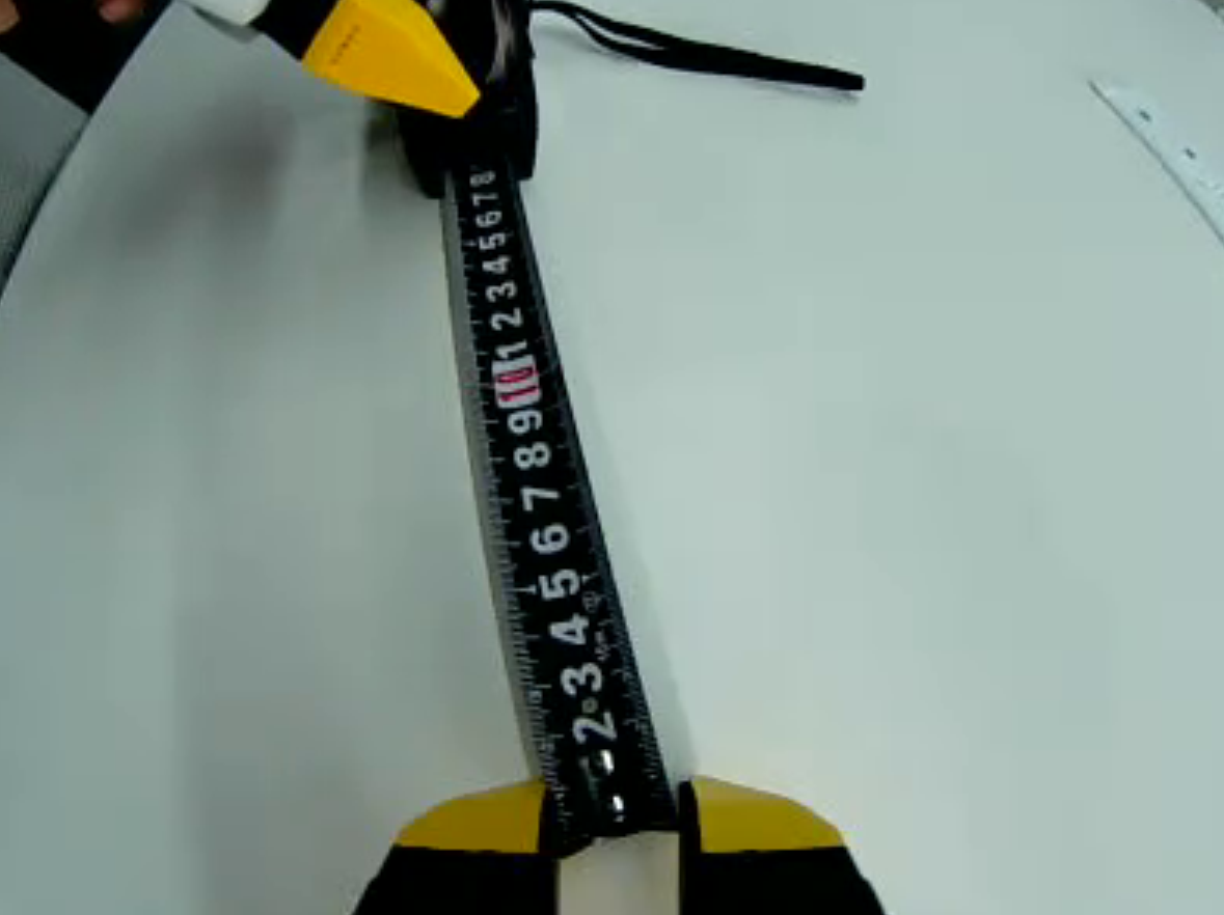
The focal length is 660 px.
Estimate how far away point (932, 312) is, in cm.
17.9
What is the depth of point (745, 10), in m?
0.26
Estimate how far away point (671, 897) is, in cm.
11.7
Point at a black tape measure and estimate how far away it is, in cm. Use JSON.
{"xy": [574, 676], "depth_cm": 11.6}
